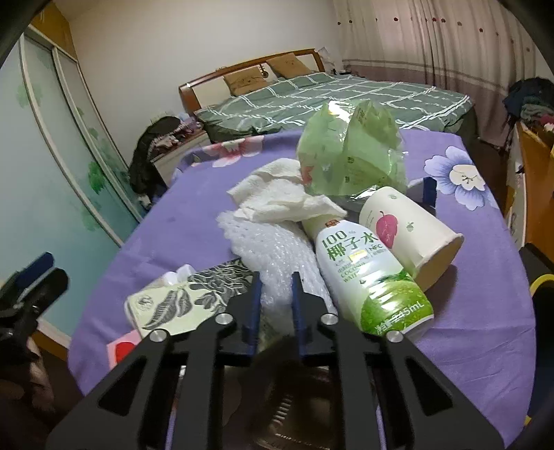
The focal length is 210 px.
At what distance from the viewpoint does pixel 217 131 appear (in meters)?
1.629

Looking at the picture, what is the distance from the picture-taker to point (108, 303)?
0.229 m

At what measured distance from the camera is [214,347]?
61 millimetres

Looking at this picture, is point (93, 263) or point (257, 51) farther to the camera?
point (257, 51)

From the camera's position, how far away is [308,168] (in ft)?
0.747

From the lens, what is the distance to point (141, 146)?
159.4cm

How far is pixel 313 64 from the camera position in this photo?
2.243m

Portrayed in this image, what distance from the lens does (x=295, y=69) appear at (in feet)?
6.647

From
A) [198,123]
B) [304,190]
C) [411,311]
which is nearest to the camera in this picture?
[411,311]

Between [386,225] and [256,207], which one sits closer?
[386,225]

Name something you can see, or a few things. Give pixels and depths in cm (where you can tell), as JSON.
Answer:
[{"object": "coconut water bottle", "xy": [364, 270]}, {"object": "leaf-patterned box", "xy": [187, 301], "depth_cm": 11.0}, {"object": "paper cup", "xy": [405, 225], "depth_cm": 13.4}, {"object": "yellow-rimmed bin", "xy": [544, 280]}, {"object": "green plastic bag", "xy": [350, 152], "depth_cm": 19.7}, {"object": "white bubble wrap sheet", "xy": [274, 249], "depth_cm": 15.1}]

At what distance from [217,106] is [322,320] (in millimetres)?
2253

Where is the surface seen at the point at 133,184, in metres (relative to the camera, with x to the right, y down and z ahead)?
(-1.376, -0.409, 1.720)

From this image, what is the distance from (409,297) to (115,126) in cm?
251.1

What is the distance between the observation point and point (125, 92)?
1441mm

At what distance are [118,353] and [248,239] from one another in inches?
6.42

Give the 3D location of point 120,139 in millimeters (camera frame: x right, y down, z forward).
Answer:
(-1627, -913, 1665)

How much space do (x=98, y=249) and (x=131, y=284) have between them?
67.3cm
